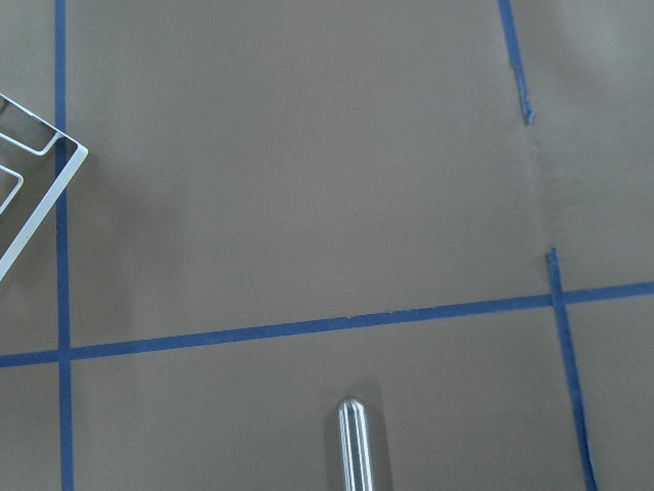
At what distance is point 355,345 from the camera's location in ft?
1.238

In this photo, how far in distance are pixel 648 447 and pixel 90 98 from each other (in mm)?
538

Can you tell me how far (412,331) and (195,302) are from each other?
6.97 inches

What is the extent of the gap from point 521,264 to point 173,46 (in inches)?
14.02

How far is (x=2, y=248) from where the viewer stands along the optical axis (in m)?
0.404

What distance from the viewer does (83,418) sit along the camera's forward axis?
1.243 feet

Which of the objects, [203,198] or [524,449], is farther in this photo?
[203,198]

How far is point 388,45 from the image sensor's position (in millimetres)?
417

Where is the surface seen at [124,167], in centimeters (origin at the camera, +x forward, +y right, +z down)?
(41.2, -17.6, -7.0)

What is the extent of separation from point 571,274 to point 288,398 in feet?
0.803

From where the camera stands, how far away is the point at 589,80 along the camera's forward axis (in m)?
0.402

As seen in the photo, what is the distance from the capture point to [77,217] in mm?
407

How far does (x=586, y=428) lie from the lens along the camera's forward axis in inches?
14.10

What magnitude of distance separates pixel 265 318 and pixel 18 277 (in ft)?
0.700

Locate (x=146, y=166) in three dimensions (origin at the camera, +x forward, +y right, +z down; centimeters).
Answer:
(41.1, -15.6, -7.1)

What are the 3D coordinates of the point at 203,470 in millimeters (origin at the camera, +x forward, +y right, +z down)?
(368, -96, 172)

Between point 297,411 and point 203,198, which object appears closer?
point 297,411

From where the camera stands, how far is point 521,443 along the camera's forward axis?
0.359 meters

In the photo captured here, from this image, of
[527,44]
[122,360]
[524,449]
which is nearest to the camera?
[524,449]

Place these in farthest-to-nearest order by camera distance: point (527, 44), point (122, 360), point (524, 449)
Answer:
point (527, 44)
point (122, 360)
point (524, 449)

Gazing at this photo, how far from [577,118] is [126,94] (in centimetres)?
39.1

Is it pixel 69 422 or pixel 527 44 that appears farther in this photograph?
pixel 527 44

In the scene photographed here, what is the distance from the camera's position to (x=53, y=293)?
39.7 cm
